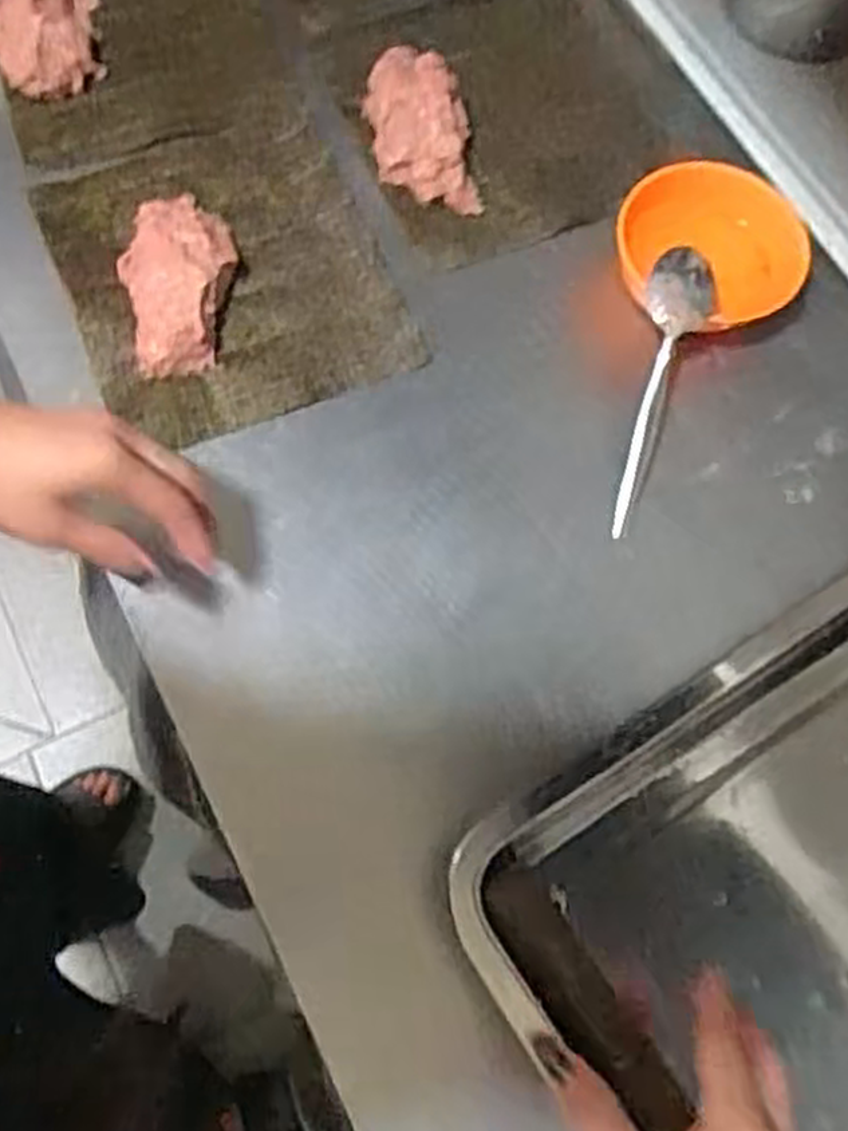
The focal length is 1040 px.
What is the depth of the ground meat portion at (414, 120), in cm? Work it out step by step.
Edge pixels: (407, 44), (447, 211)
Real span: about 10.8 cm
Apparent span = sqrt((447 - 407)^2 + (211 - 44)^2) = 172 px
Depth = focal length * real span / apparent span = 1040 * 10.8 / 172 = 65.3 cm
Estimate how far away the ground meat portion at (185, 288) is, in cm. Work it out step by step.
Edge pixels: (180, 195), (180, 378)
Real span: about 10.8 cm
Apparent span = 378 - 195 = 183 px
Depth = focal length * real span / apparent span = 1040 * 10.8 / 183 = 61.4 cm
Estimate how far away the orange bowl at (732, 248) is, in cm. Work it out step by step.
Edge pixels: (614, 244), (811, 244)
Real span: about 11.5 cm
Apparent span = 811 - 614 = 197 px
Depth = focal length * real span / apparent span = 1040 * 11.5 / 197 = 60.7 cm
